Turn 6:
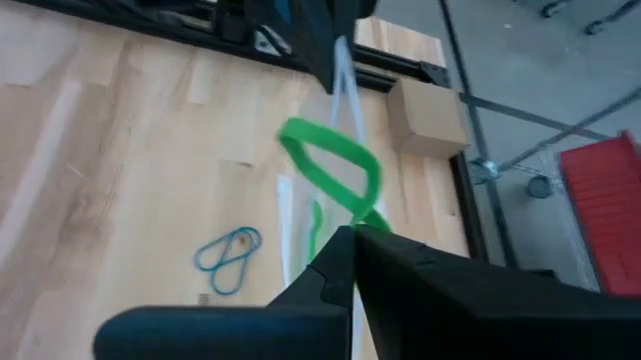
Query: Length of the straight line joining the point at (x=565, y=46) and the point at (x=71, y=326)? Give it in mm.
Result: 3506 millimeters.
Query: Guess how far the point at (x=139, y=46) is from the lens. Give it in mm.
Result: 421 millimeters.
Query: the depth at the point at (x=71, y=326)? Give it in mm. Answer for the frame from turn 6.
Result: 281 millimeters.
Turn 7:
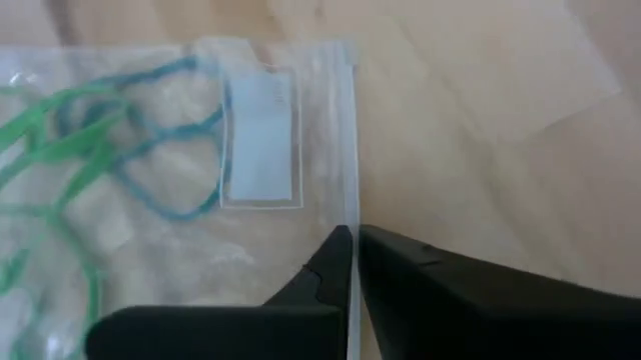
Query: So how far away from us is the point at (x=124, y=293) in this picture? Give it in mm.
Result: 122 millimeters.
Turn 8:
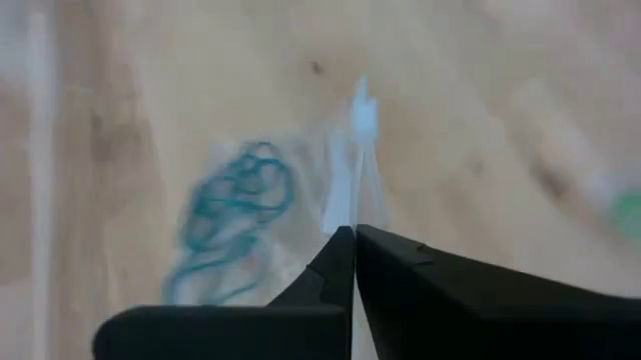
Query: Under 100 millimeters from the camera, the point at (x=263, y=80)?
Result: No.
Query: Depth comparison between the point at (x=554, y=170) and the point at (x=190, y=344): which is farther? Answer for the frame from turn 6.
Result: The point at (x=554, y=170).
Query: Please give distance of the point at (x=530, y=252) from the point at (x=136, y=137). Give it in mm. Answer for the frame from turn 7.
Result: 148 millimeters.
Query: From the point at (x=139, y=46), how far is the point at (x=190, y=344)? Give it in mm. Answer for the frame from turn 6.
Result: 486 millimeters.
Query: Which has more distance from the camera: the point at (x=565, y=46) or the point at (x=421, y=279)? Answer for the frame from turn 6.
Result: The point at (x=565, y=46).
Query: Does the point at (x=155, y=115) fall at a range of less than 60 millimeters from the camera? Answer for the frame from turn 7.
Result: No.
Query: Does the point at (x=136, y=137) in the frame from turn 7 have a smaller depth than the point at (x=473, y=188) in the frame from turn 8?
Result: Yes.
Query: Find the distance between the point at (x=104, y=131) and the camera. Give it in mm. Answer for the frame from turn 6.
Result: 361 millimeters.
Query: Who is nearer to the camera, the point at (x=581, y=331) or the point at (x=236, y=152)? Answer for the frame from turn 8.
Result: The point at (x=581, y=331).
